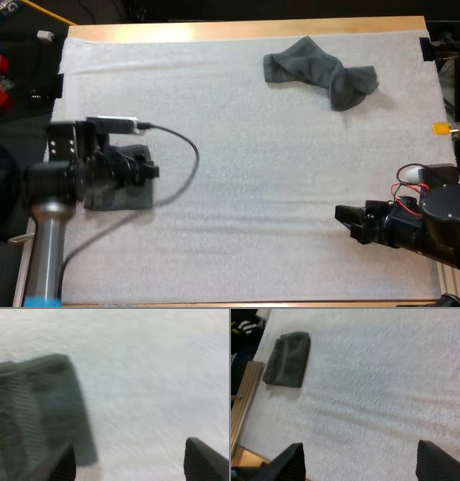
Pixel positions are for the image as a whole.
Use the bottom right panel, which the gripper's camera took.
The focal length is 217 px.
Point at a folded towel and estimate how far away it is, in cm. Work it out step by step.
Location: (288, 359)
Endpoints: (281, 385), (293, 332)
Apparent span = sqrt((293 - 281)^2 + (385 - 332)^2) = 54 px
True span ≈ 15.2 cm
Depth = focal length * true span / apparent span = 217 * 15.2 / 54 = 61.1 cm
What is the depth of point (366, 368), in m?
0.48
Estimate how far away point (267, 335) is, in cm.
72.9
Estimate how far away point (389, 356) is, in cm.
45.1
